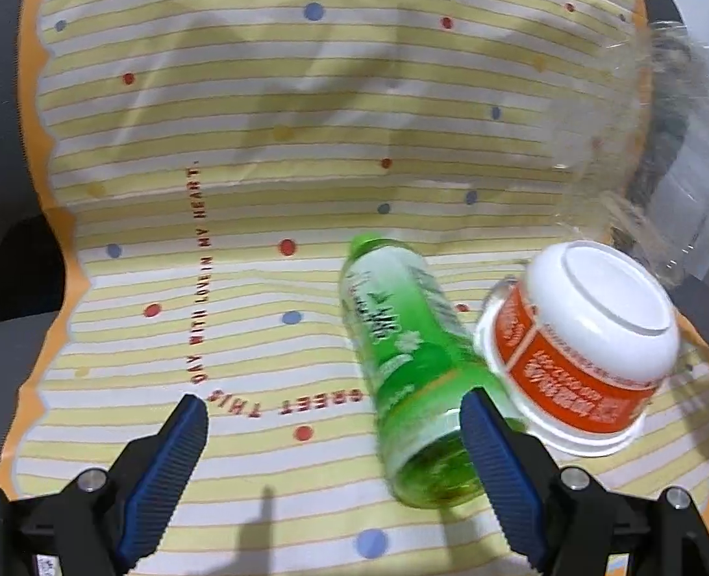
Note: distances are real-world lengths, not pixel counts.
What is the Euclidean distance between the point at (391, 425) and the point at (363, 408)?
2.0 inches
What is the distance between the point at (9, 421) and the point at (382, 498), measured point to point?
10.0 inches
How far off is the point at (9, 421) from whoever took this picture?
7.4 inches
Measure the straight-line distance from the point at (199, 404) to the point at (547, 489).
3.6 inches
Is the point at (199, 404) at less than 3 inches from the camera? True or false?
false
